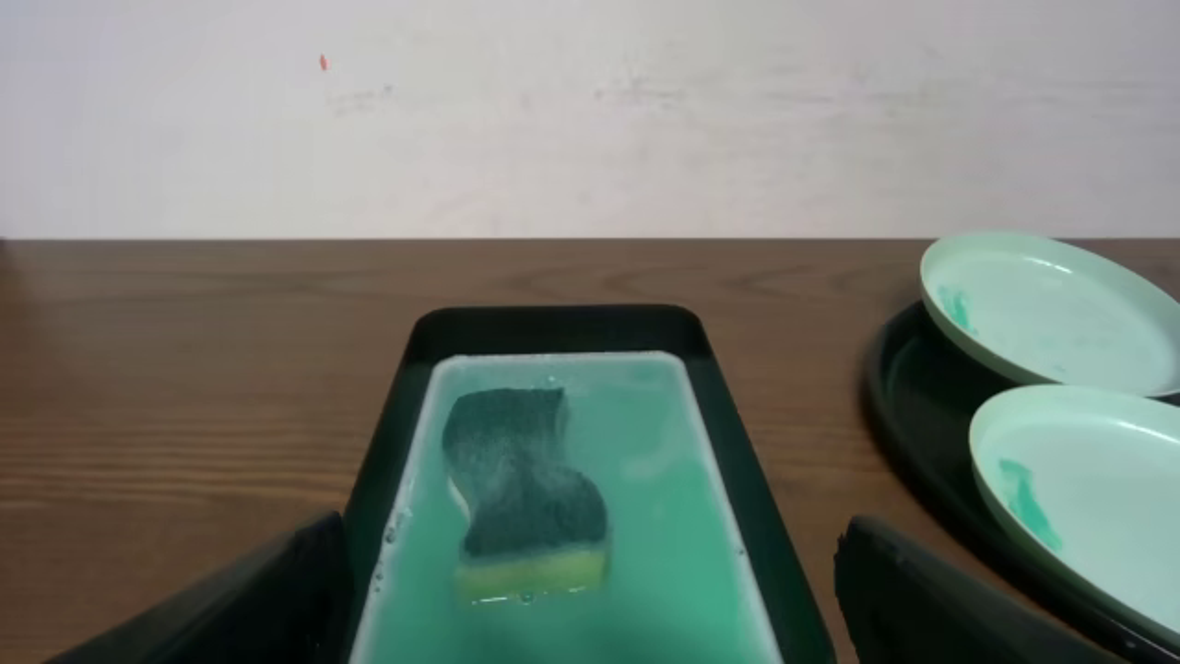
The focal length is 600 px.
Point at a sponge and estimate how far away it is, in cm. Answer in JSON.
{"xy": [530, 500], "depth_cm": 30.8}
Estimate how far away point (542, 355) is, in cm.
41.9
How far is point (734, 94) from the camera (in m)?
0.554
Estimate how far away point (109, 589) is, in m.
0.265
